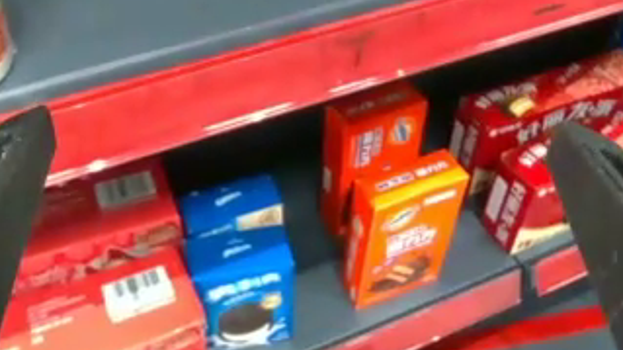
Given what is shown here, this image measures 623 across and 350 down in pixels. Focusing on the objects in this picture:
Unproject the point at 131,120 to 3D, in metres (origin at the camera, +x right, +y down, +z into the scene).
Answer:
(-0.088, -0.027, 0.306)

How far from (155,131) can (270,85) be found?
0.06 meters

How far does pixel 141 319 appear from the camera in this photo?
1.717 ft

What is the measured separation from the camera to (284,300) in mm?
644

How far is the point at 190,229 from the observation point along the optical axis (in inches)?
23.51

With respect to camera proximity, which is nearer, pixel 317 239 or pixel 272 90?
pixel 272 90

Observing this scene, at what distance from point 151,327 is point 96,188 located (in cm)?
14.7

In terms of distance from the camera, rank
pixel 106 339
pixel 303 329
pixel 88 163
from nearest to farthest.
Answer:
pixel 88 163
pixel 106 339
pixel 303 329

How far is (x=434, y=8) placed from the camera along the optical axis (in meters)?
0.34

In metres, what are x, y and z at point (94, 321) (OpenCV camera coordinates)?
(-0.181, 0.122, 0.519)

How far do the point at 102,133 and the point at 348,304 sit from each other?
0.48 metres

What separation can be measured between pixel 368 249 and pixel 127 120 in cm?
39.8

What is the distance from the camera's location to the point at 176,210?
1.877ft

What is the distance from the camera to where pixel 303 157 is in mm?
849

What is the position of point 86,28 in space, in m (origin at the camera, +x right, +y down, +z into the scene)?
(-0.124, -0.081, 0.342)

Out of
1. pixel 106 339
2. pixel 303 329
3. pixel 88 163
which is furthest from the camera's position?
pixel 303 329

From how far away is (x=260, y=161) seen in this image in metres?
0.82

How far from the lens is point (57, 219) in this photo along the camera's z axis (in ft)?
1.84

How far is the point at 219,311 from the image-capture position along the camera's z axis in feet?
2.03

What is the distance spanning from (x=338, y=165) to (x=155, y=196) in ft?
0.64

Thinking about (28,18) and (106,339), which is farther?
(106,339)

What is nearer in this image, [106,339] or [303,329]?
[106,339]

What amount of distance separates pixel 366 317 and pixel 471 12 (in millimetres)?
444
